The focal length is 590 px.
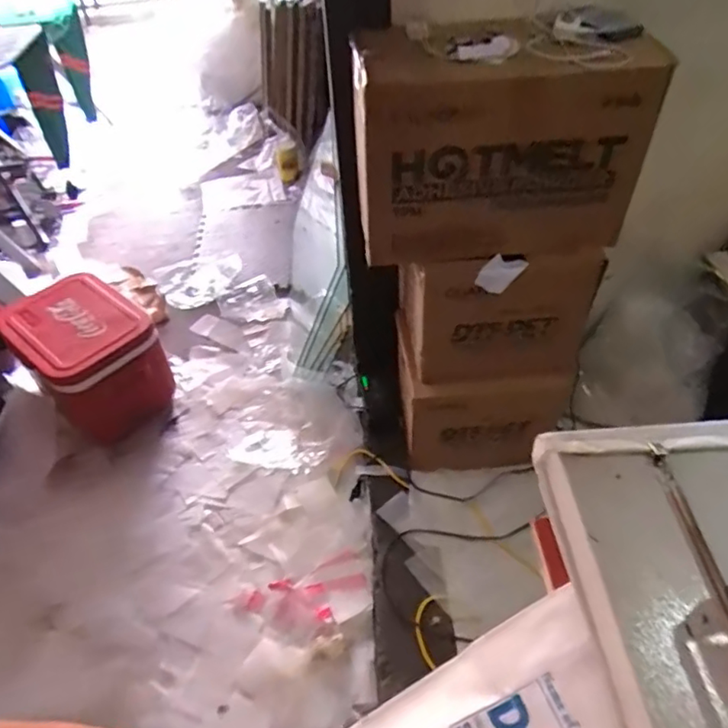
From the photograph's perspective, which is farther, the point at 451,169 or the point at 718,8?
the point at 718,8

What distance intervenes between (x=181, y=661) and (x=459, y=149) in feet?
4.20

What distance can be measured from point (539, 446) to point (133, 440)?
1.60 m

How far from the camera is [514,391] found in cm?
147.2

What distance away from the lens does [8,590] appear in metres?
1.50

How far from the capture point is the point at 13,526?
5.355ft

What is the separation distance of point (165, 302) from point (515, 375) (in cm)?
142.3

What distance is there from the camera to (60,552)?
5.195 feet

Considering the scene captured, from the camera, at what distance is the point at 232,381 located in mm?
2018

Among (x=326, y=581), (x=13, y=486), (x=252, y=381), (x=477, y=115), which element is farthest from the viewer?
(x=252, y=381)

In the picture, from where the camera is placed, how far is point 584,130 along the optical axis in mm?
1074

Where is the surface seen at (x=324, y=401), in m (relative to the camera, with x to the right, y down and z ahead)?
(-0.125, 0.118, 1.872)

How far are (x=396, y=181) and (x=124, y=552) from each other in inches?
47.48

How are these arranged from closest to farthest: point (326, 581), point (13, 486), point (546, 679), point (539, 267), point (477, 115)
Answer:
point (546, 679) < point (477, 115) < point (539, 267) < point (326, 581) < point (13, 486)

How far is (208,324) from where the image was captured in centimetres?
221.8

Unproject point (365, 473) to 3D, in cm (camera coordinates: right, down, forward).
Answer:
(0.5, 31.1, 167.1)

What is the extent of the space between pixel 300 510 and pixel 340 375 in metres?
0.54

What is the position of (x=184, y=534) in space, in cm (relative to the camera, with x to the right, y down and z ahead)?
(-49.4, 46.8, 161.5)

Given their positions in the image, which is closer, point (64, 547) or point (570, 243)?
point (570, 243)

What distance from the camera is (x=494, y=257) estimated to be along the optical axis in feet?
4.03

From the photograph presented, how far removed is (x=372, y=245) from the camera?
4.057ft

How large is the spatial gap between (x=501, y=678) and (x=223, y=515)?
1.26 m

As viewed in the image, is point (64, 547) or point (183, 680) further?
point (64, 547)
